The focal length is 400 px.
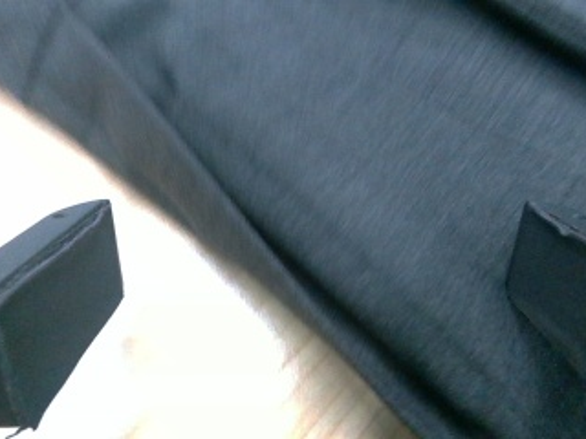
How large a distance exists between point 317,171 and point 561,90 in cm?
7.9

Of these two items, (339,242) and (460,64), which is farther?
(460,64)

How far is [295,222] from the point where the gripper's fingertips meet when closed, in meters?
0.015

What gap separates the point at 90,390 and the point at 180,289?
0.038 metres

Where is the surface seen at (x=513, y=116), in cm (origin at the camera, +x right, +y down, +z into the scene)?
(6.4, -3.0, 11.5)

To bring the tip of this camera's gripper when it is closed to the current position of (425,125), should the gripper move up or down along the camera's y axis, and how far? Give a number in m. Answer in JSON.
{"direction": "up", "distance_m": 0.034}

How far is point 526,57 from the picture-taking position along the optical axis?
125 mm

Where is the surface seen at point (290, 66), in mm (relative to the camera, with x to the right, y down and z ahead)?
(-1, -47, 123)

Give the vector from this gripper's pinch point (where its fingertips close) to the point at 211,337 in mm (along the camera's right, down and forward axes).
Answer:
(-35, 30, 11)

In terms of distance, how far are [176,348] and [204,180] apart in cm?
5.5

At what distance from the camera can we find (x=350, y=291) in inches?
3.75

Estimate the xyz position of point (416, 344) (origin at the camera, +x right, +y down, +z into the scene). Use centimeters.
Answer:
(2.8, 2.9, 9.1)

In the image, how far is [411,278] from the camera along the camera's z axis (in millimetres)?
95

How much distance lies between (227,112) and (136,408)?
0.091 metres

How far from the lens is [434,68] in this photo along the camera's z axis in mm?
124

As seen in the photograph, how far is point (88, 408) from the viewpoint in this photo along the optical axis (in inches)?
4.49

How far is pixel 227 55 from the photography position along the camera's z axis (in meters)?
0.124

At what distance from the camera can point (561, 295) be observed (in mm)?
74

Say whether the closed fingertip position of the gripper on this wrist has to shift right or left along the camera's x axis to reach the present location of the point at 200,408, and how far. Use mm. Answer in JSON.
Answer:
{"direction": "left", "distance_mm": 36}

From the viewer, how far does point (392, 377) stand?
0.091 meters

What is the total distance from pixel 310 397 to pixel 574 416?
0.065 m

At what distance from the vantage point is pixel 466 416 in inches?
3.44

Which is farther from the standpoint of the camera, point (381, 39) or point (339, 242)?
point (381, 39)

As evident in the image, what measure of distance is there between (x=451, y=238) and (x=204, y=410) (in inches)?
3.35
